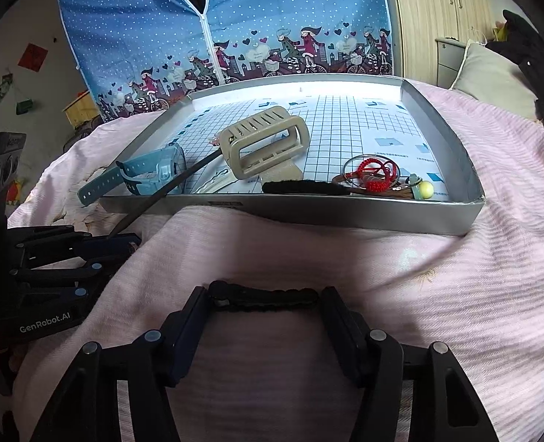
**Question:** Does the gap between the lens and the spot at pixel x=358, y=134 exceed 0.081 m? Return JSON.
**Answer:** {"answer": true}

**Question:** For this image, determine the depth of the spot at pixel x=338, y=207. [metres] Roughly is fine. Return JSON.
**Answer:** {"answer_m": 0.12}

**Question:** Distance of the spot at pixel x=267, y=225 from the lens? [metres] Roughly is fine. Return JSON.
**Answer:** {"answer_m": 0.13}

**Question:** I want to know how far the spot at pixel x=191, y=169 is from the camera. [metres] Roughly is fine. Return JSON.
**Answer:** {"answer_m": 0.16}

